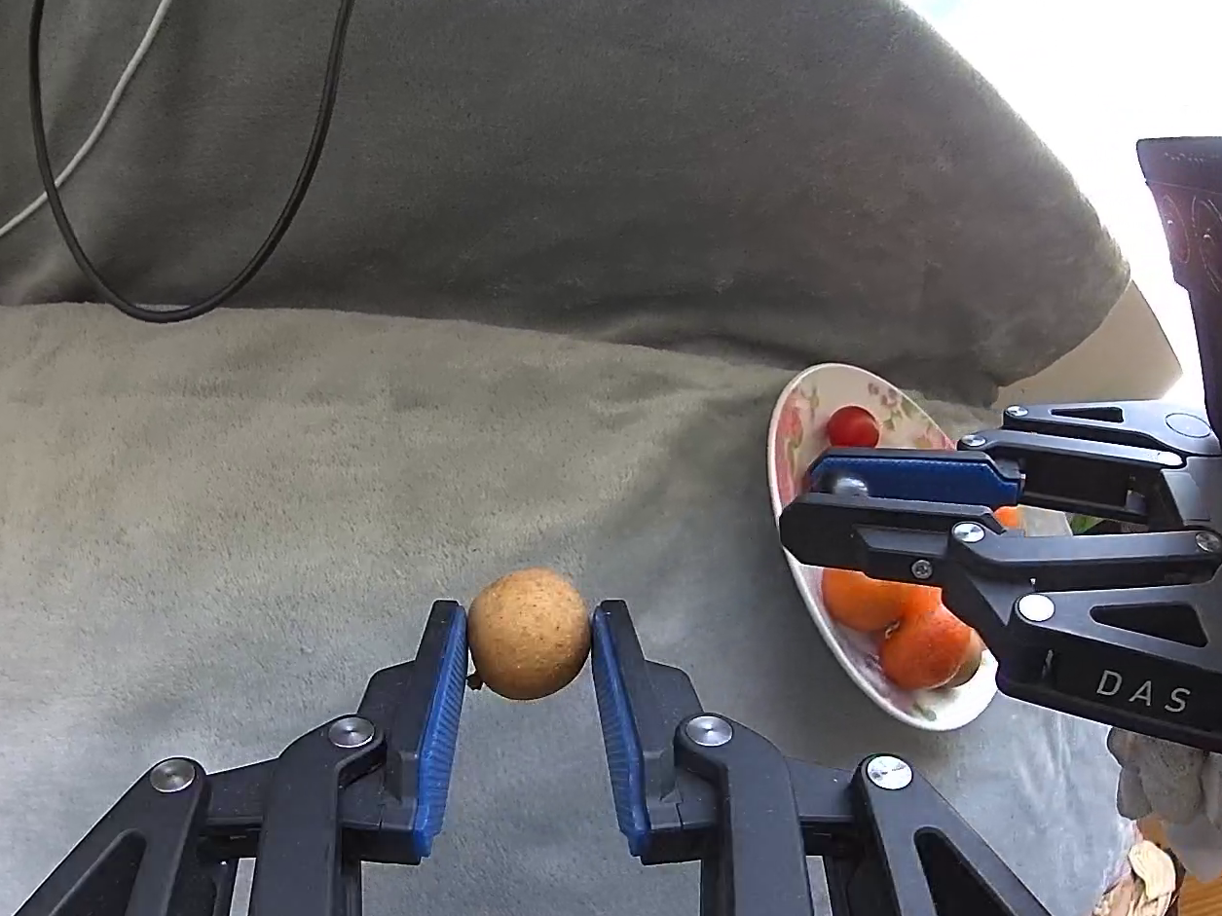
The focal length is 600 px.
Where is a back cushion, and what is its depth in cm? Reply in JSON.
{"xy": [640, 159], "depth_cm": 20.2}
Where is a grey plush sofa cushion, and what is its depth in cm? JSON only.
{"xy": [153, 548], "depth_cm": 15.3}
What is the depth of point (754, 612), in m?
0.214
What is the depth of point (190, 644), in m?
0.145
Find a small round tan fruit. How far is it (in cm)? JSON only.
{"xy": [530, 645], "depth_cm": 11.2}
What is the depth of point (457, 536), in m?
0.191
